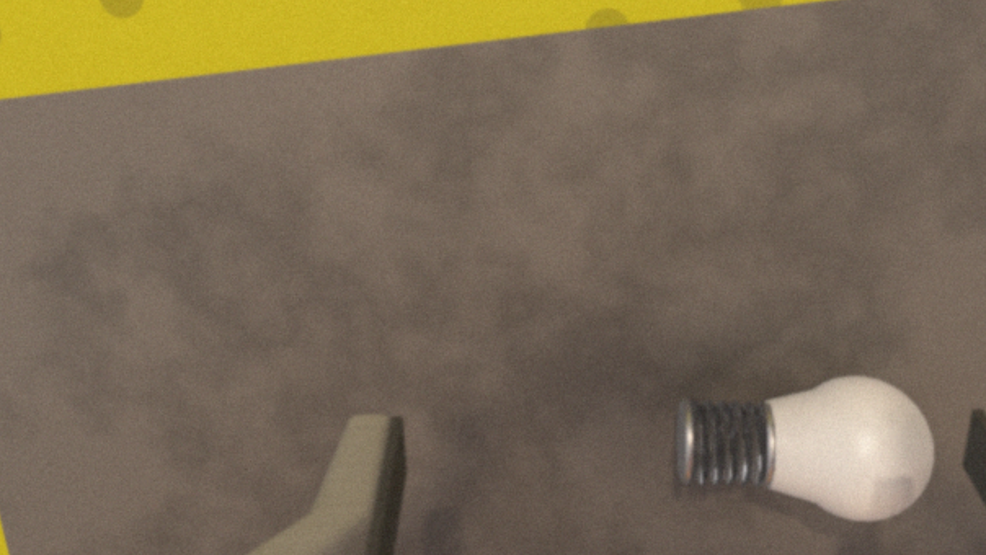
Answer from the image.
Input: What's the horizontal offset of the bulb from the tool tip in this view? Tell me briefly.
Output: Best guess: 33 millimetres to the right.
Input: wrist view, how much up or down to line the jaws with the bulb? Tell me briefly.
Output: Roughly 35 millimetres down.
Input: Distance from the jaw tips to the bulb along the approach axis? Tell me briefly.
Output: Around 44 millimetres to go.
